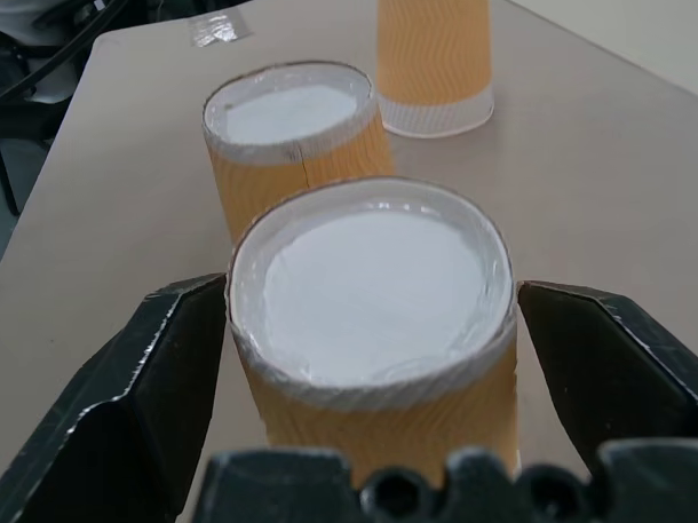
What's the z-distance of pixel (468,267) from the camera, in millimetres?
I'd say 82 millimetres.
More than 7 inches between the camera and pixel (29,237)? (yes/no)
yes
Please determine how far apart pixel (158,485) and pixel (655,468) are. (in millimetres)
~64 millimetres
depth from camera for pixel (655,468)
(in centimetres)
Close to 5.1 centimetres.
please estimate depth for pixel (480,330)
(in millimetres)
It's roughly 74 millimetres from the lens.
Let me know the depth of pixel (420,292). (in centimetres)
I'd estimate 8.0 centimetres.
